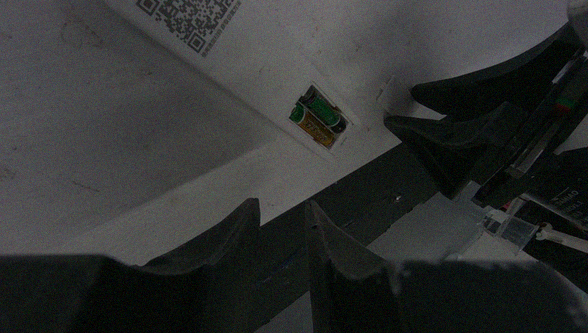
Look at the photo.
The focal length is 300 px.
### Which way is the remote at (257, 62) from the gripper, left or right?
Left

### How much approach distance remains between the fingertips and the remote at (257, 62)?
3.6 centimetres

